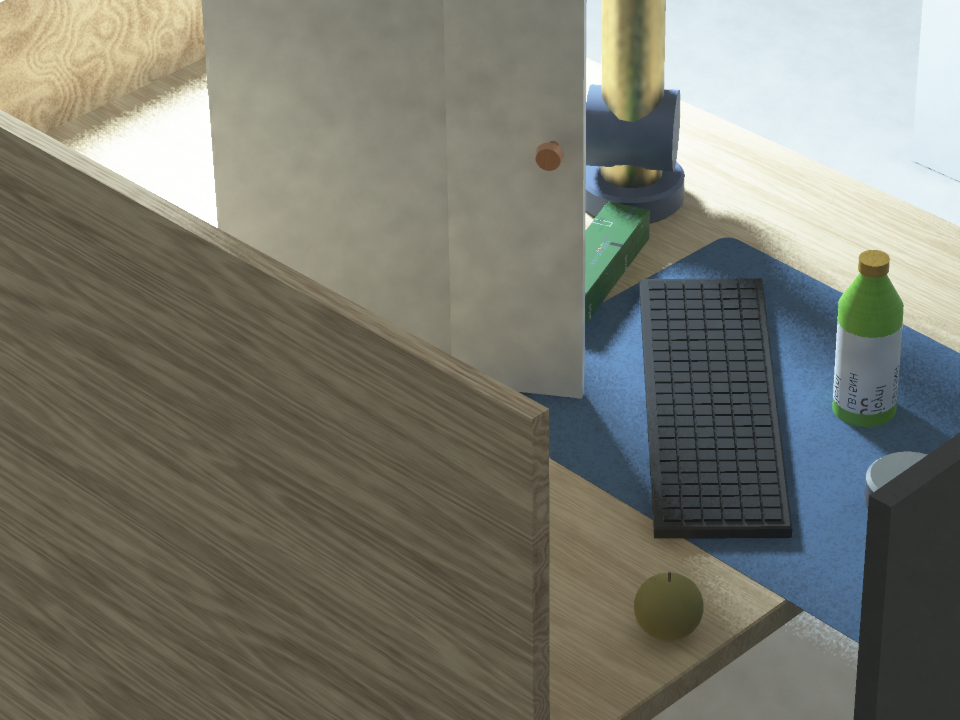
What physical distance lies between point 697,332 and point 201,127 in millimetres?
714

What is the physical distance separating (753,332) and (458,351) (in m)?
0.31

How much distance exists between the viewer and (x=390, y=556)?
2698 millimetres

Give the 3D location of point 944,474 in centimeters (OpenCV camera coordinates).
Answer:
(33.2, 8.2, 225.1)

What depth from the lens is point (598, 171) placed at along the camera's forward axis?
346.9cm

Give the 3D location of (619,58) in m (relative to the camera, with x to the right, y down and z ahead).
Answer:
(0.148, -0.320, 3.350)

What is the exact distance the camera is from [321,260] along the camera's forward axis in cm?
311.4

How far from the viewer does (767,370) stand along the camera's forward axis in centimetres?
318.1

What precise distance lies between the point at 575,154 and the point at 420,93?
159mm

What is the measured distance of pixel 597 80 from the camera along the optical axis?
12.167ft

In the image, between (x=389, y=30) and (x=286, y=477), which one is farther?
(x=389, y=30)

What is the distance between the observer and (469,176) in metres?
3.04

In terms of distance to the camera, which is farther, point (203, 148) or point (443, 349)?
point (203, 148)

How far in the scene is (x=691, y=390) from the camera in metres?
3.15

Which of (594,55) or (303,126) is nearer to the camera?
(303,126)

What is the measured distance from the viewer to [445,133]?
3.03 metres

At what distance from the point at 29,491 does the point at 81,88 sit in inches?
27.10
